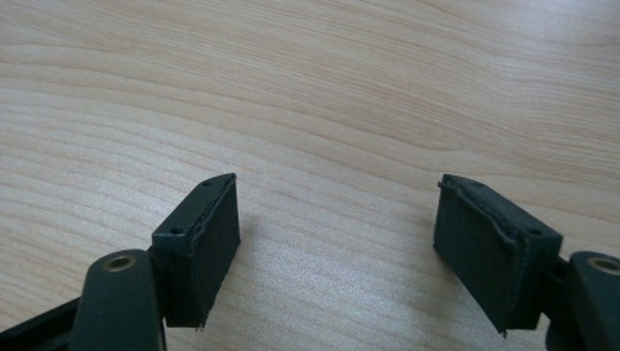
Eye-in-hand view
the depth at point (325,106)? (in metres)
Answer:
about 0.135 metres
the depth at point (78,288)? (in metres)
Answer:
about 0.099 metres
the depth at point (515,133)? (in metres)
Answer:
about 0.127 metres
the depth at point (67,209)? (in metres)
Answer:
about 0.112 metres
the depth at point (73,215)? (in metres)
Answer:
about 0.111 metres
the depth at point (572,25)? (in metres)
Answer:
about 0.160 metres
